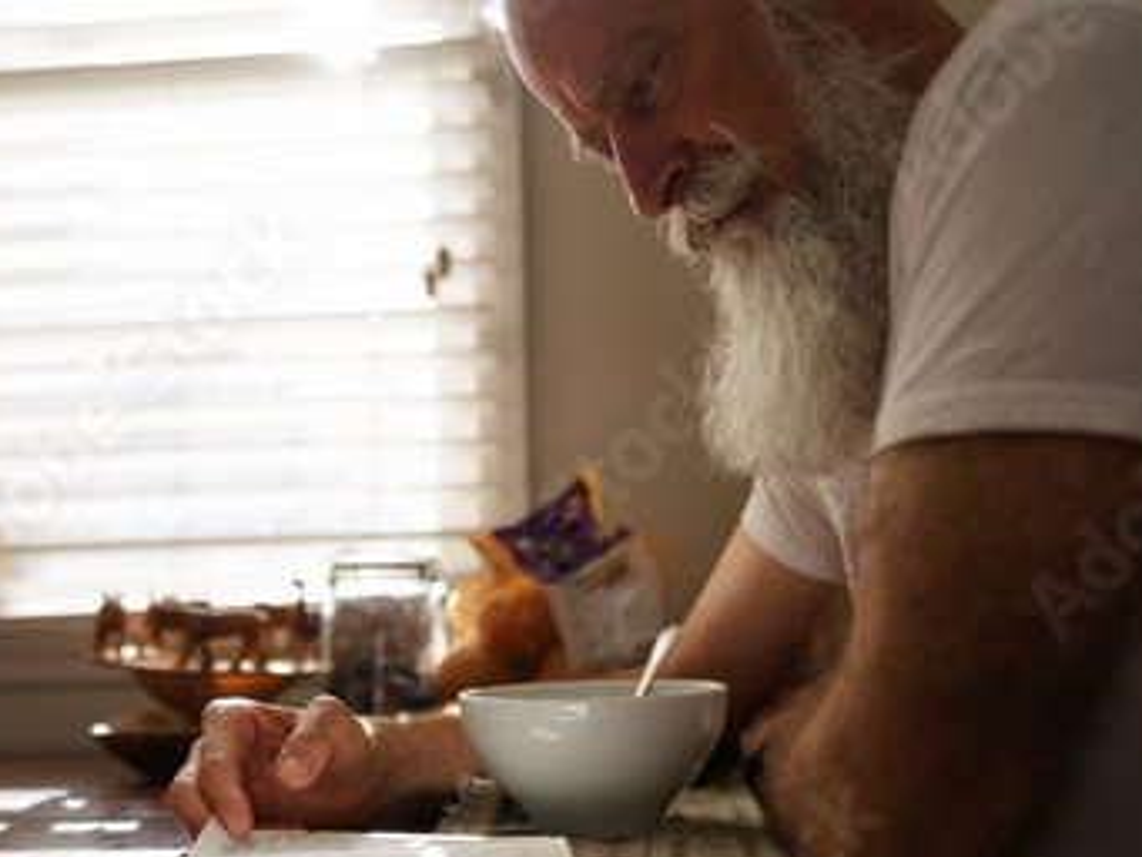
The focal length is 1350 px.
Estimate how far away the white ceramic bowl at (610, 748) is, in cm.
81.9
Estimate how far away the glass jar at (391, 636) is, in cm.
141.6
